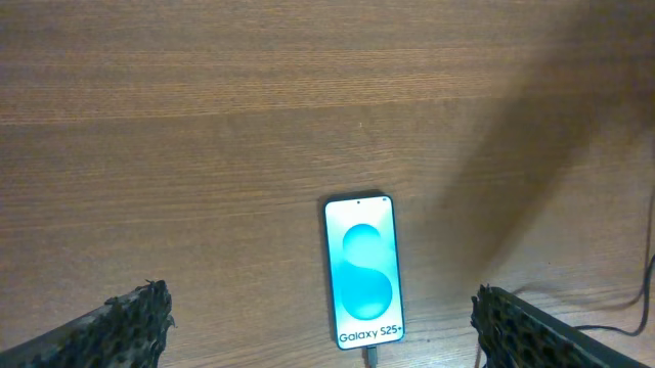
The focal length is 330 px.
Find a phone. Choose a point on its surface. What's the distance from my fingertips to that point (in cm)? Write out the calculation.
Where the fingertips would meet: at (324, 302), depth ≈ 9.5 cm
Phone: at (360, 223), depth ≈ 35.2 cm
Ahead = object depth - fingertip depth = 35.2 - 9.5 = 25.7 cm
Right of the fingertips ≈ 3.5 cm
Down from the fingertips ≈ 0.7 cm
Total distance = √(ahead² + right² + down²) = √(25.7² + 3.5² + 0.7²) = 25.9 cm
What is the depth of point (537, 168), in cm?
40.3
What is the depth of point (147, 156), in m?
0.328
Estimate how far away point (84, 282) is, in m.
0.314
